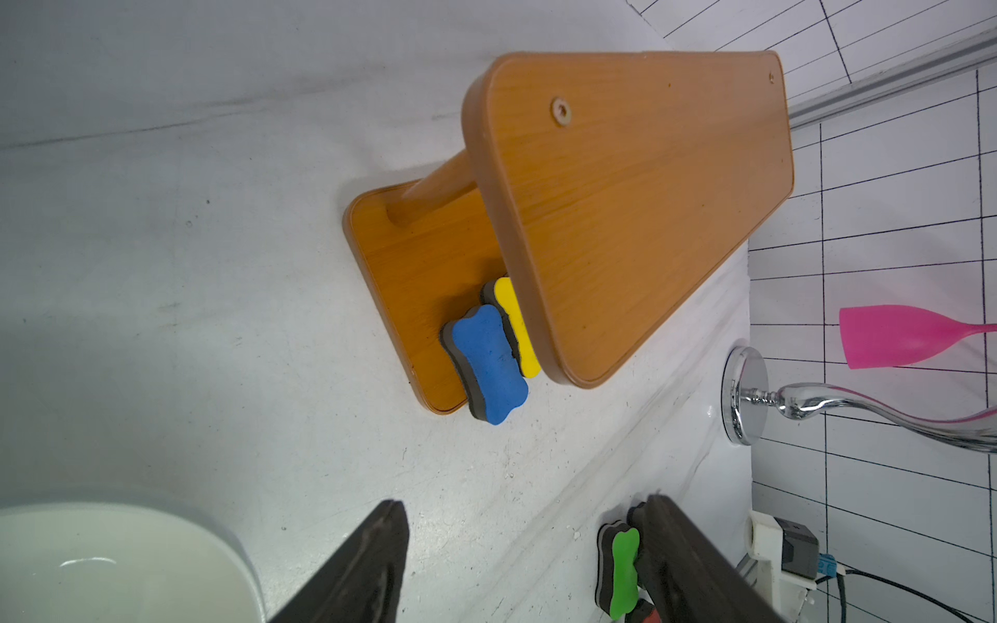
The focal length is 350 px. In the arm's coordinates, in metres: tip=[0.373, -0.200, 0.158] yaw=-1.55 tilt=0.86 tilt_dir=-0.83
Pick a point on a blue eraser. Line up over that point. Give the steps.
Blue eraser: pixel (472, 338)
Going straight down, the gripper lands at: (353, 417)
Error right in the picture ≈ 0.059 m
Error up in the picture ≈ 0.042 m
Picture right, in the arm's axes = (cos(yaw), sin(yaw)) = (cos(-1.55), sin(-1.55)) = (0.021, -1.000)
Picture up, in the arm's axes = (-sin(yaw), cos(yaw)) = (1.000, 0.021)
Move = error right * picture right + error up * picture up = 0.059 * (0.021, -1.000) + 0.042 * (1.000, 0.021) = (0.043, -0.058) m
Goal = tip + move = (0.373, -0.200) + (0.043, -0.058) = (0.416, -0.258) m
Distance to move = sqrt(0.043^2 + (-0.058)^2) = 0.072 m
Lined up before the move (within 0.02 m)? 0.072 >= 0.02, so no
